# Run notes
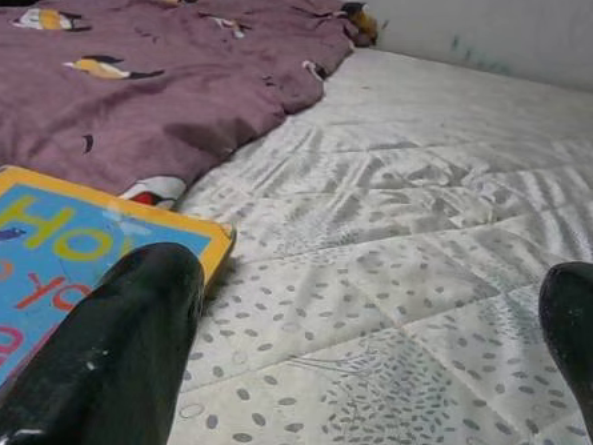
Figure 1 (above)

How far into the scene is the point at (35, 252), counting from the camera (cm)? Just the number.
31.2
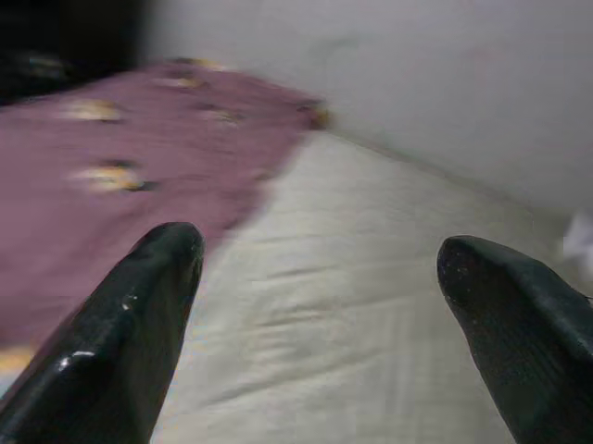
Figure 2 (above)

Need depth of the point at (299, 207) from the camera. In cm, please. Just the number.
85.8
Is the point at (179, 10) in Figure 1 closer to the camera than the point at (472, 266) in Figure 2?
no
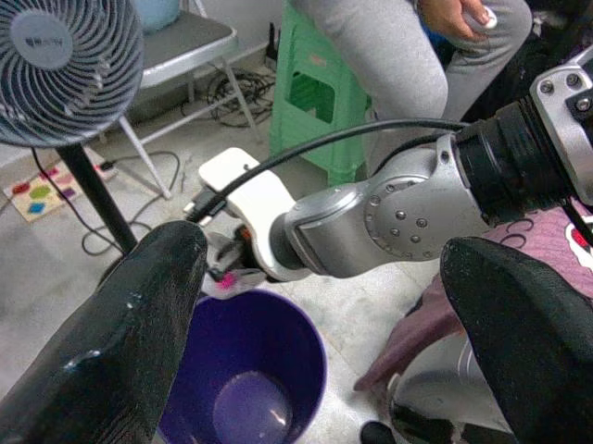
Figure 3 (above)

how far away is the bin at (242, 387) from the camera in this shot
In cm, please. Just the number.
77.8
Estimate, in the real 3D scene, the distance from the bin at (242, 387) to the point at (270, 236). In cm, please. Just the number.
61.3
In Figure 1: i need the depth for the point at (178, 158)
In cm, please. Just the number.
46.0
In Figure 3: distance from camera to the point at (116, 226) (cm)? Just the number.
75.9
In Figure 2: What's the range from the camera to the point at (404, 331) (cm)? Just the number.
62.7
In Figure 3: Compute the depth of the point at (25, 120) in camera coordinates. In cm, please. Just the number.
45.6
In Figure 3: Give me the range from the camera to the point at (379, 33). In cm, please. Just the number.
73.7
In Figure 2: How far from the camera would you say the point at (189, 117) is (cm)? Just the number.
102.4
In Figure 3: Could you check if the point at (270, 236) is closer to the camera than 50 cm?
yes
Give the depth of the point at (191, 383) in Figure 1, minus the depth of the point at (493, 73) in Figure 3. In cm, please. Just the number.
-76.1
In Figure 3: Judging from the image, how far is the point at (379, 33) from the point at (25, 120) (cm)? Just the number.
61.5
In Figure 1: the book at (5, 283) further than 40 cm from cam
no
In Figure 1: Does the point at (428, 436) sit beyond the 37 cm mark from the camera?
no
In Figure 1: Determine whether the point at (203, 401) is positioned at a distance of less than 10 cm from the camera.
no
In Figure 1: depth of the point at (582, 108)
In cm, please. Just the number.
106.2
